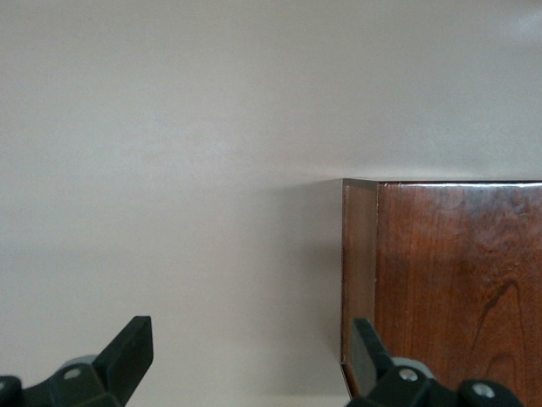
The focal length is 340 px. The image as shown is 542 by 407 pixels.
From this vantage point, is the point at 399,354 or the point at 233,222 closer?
the point at 399,354

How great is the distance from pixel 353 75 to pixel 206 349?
561 millimetres

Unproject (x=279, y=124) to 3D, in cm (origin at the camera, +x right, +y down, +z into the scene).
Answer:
(1.5, -13.7, 59.2)

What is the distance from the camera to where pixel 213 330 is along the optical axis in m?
0.625

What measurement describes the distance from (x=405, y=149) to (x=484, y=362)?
34.4 cm

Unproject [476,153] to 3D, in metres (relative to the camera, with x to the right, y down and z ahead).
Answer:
(0.359, -0.088, 0.587)

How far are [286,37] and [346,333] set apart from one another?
517 mm

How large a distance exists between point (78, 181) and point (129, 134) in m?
0.128

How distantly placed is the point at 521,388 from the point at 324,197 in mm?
370

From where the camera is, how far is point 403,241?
0.386 m

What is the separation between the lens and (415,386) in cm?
9.8

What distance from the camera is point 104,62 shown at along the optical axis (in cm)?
59.1

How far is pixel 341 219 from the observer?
1.975ft

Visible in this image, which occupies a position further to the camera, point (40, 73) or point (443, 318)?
point (40, 73)

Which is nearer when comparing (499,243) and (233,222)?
(499,243)

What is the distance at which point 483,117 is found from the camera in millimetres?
582

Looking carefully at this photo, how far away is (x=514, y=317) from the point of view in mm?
391

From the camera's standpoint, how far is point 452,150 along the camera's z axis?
0.587 metres

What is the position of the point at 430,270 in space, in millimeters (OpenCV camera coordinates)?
(185, 77, 388)

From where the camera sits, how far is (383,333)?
0.396 m

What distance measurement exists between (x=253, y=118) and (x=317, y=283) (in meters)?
0.316
